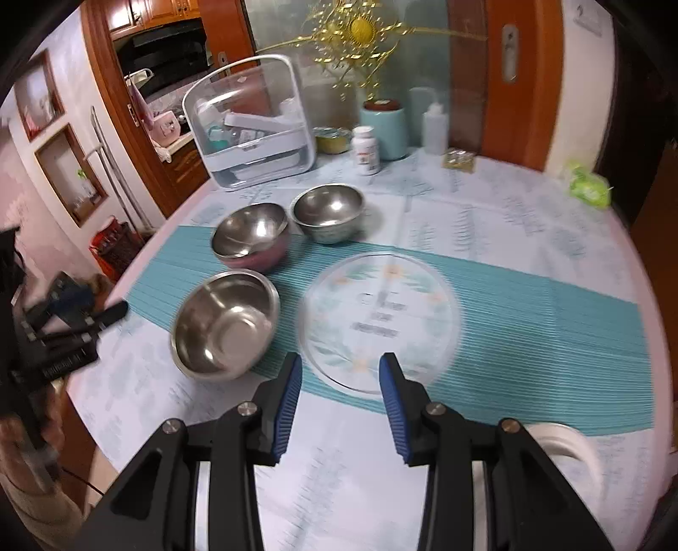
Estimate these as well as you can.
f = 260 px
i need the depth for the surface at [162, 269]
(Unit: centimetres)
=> Around 43.1 centimetres.
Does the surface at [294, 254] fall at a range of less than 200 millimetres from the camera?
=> no
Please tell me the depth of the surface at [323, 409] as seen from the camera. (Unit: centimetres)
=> Close to 25.2 centimetres.
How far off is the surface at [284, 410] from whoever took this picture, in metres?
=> About 0.083 metres.
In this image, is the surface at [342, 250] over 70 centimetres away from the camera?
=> no
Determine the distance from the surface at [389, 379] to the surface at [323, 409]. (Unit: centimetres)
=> Roughly 18.0 centimetres.
